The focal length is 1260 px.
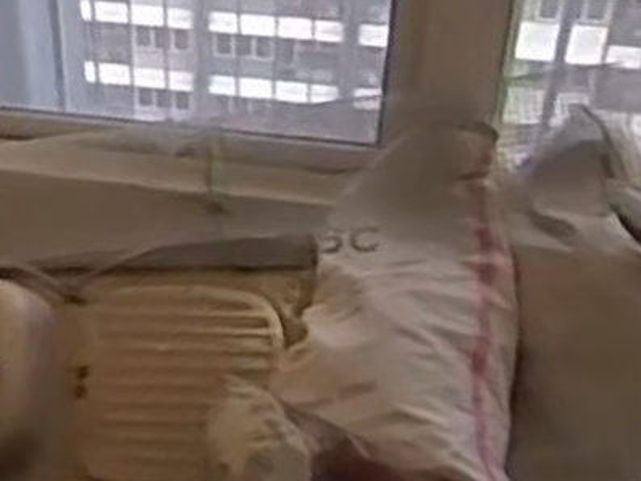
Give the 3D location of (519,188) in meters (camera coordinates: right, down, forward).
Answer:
(0.297, -0.081, 1.962)

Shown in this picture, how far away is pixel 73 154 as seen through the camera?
7.223 feet

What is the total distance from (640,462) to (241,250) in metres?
0.669

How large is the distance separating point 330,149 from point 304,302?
33.6 cm

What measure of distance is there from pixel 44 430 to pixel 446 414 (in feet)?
2.085

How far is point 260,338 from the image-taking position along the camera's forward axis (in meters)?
2.034

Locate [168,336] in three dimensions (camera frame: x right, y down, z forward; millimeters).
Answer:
(-256, 163, 2130)

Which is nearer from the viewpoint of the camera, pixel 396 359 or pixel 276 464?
pixel 276 464

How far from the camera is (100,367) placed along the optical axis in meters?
2.144

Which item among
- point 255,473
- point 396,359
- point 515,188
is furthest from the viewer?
point 515,188

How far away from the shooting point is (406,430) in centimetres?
170.7

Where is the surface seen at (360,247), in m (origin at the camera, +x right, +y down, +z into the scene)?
(0.061, 0.010, 1.981)

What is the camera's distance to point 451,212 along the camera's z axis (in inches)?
79.13

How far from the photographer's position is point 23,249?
220.8 cm

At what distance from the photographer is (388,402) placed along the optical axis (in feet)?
5.645

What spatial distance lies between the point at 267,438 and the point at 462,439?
1125 mm

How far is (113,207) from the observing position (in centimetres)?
209.7

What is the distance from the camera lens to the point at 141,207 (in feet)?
6.798

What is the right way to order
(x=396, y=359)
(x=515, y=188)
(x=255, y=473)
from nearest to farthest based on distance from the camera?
(x=255, y=473)
(x=396, y=359)
(x=515, y=188)

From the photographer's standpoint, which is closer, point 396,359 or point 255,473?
point 255,473

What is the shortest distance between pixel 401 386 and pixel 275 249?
1.370 ft

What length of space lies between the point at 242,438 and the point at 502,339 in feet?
4.188
